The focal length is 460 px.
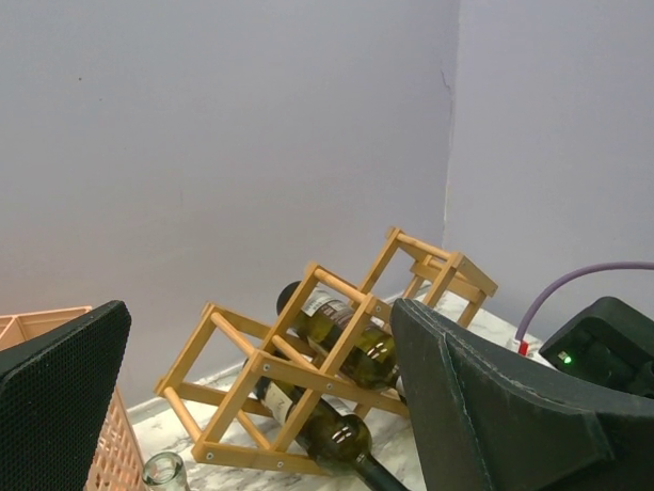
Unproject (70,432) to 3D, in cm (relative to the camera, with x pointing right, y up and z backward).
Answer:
(-6.0, -4.4, -10.2)

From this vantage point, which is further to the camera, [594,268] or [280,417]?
[594,268]

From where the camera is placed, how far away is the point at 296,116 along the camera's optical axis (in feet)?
2.284

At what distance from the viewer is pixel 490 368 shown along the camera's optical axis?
9.1 centimetres

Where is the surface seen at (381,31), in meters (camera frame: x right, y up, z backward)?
(0.083, 0.334, -0.735)

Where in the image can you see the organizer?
[105,459]

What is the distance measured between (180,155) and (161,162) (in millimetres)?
28

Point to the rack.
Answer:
(296, 363)

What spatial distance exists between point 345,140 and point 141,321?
0.429 m

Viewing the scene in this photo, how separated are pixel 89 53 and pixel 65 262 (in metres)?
0.259

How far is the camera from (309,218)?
2.553 ft

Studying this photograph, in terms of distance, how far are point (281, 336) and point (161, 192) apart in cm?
25.4

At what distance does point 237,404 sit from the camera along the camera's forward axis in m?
0.458

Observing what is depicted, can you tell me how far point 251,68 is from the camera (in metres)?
0.630

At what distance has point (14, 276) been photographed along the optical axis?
1.766ft

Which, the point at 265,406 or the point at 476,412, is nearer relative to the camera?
the point at 476,412

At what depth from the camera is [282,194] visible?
73.0 centimetres

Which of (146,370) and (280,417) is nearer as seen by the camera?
(280,417)

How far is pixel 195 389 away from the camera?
0.559m
